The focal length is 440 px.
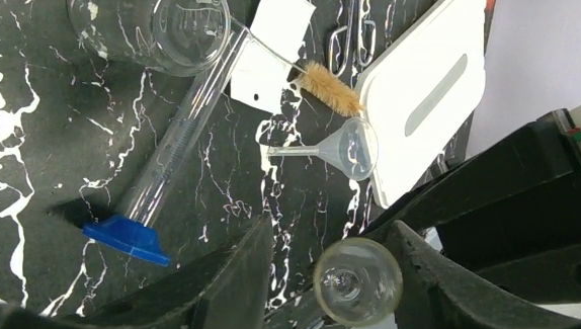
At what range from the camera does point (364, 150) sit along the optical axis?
505mm

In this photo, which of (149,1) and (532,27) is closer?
(149,1)

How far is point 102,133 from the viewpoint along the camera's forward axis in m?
0.276

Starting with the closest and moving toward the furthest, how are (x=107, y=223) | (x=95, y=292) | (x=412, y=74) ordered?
(x=107, y=223) < (x=95, y=292) < (x=412, y=74)

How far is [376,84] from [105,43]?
0.963 ft

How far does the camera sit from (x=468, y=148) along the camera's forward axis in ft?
2.710

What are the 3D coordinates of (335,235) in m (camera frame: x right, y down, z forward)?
(0.055, 0.085, 0.525)

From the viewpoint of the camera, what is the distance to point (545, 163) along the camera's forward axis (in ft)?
0.491

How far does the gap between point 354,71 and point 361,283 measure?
0.358m

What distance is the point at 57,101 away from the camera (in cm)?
25.1

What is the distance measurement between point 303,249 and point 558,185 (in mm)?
344

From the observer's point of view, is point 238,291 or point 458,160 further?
point 458,160

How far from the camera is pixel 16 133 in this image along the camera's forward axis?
24.2 cm

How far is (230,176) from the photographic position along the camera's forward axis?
0.366m

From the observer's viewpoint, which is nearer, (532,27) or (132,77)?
(132,77)

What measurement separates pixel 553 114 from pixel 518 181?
3.0cm

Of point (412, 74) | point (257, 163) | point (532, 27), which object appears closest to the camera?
point (257, 163)

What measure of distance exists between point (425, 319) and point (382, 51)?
0.441m

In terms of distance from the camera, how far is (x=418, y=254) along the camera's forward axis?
0.325ft

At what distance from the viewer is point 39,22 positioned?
0.769 ft

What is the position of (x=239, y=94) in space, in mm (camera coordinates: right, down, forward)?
(-38, -54, 344)

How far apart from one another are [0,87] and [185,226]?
15.8 cm

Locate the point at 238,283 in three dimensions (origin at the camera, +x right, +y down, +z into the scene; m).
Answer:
(-0.010, 0.024, 0.089)
